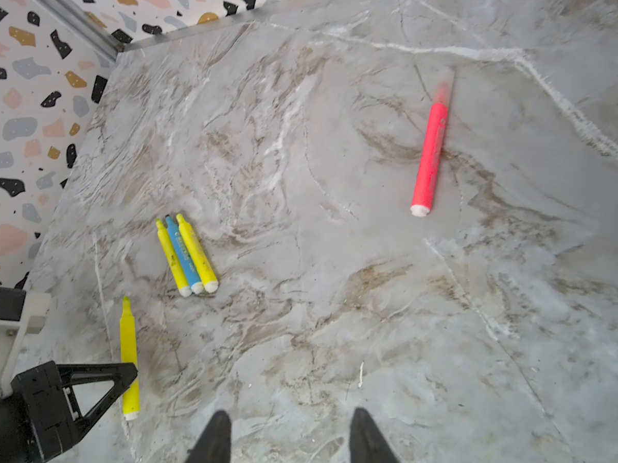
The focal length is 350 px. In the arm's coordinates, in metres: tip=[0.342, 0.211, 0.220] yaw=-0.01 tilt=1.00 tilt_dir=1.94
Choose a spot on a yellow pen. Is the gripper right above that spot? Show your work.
Yellow pen: pixel (206, 272)
Going straight down, the gripper lands at: (426, 408)
Error right in the picture ≈ -0.209 m
Error up in the picture ≈ 0.128 m
Picture right, in the arm's axes = (cos(yaw), sin(yaw)) = (cos(-0.01), sin(-0.01)) = (1.000, -0.010)
Picture up, in the arm's axes = (-sin(yaw), cos(yaw)) = (0.010, 1.000)
Move = error right × picture right + error up × picture up = -0.209 × (1.000, -0.010) + 0.128 × (0.010, 1.000) = (-0.208, 0.130) m
New position = tip + move = (0.342, 0.211) + (-0.208, 0.130) = (0.134, 0.341) m
Distance to move = √((-0.208)² + 0.130²) = 0.245 m
Lined up (within 0.02 m)? 0.245 ≥ 0.02, so no
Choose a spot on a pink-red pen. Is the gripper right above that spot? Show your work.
Pink-red pen: pixel (446, 77)
Going straight down, the gripper lands at: (426, 408)
Error right in the picture ≈ 0.064 m
Error up in the picture ≈ 0.262 m
Picture right, in the arm's axes = (cos(yaw), sin(yaw)) = (cos(-0.01), sin(-0.01)) = (1.000, -0.010)
Picture up, in the arm's axes = (-sin(yaw), cos(yaw)) = (0.010, 1.000)
Move = error right × picture right + error up × picture up = 0.064 × (1.000, -0.010) + 0.262 × (0.010, 1.000) = (0.067, 0.261) m
New position = tip + move = (0.342, 0.211) + (0.067, 0.261) = (0.409, 0.472) m
Distance to move = √(0.067² + 0.261²) = 0.269 m
Lined up (within 0.02 m)? 0.269 ≥ 0.02, so no
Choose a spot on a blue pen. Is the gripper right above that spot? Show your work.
Blue pen: pixel (172, 225)
Going straight down, the gripper lands at: (426, 408)
Error right in the picture ≈ -0.273 m
Error up in the picture ≈ 0.197 m
Picture right, in the arm's axes = (cos(yaw), sin(yaw)) = (cos(-0.01), sin(-0.01)) = (1.000, -0.010)
Picture up, in the arm's axes = (-sin(yaw), cos(yaw)) = (0.010, 1.000)
Move = error right × picture right + error up × picture up = -0.273 × (1.000, -0.010) + 0.197 × (0.010, 1.000) = (-0.271, 0.200) m
New position = tip + move = (0.342, 0.211) + (-0.271, 0.200) = (0.071, 0.411) m
Distance to move = √((-0.271)² + 0.200²) = 0.337 m
Lined up (within 0.02 m)? 0.337 ≥ 0.02, so no
